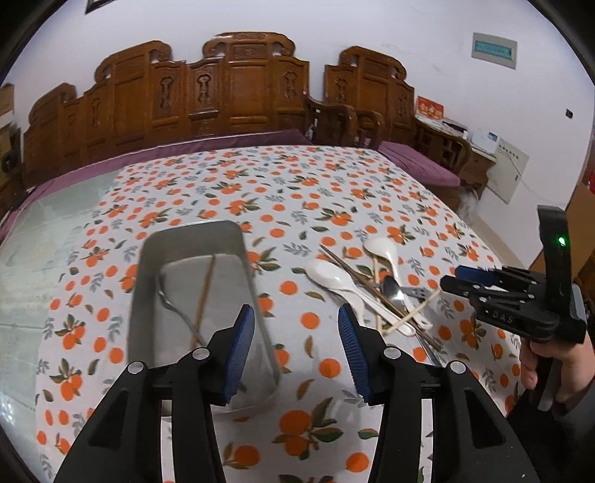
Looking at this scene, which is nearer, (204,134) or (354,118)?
(354,118)

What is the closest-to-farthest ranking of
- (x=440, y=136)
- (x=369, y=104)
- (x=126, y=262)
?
(x=126, y=262), (x=440, y=136), (x=369, y=104)

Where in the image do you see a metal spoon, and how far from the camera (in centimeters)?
(174,308), 22.6 centimeters

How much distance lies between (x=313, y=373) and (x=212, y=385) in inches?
6.12

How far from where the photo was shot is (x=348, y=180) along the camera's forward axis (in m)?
0.51

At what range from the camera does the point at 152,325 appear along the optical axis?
0.20 meters

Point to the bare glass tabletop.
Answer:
[33, 237]

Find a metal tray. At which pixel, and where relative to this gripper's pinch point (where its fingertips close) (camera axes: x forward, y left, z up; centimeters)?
(148, 297), offset (7.9, 16.3, -1.4)

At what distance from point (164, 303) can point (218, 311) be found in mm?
68

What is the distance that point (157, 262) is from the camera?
9.85 inches

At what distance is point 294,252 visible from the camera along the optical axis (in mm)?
314

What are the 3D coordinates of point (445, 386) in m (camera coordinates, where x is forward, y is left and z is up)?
(0.057, -0.052, -0.046)

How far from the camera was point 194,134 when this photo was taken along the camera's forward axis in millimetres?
1042

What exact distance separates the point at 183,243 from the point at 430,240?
0.40m

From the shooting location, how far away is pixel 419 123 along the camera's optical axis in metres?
1.24

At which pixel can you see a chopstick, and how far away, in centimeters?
(206, 286), 25.4 centimeters

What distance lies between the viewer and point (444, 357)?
0.21m

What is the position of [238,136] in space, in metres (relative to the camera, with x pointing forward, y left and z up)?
(1.068, 0.308, 0.614)

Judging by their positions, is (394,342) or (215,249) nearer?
(394,342)

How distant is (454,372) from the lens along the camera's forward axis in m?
0.06

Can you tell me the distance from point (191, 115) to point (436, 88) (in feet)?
5.81
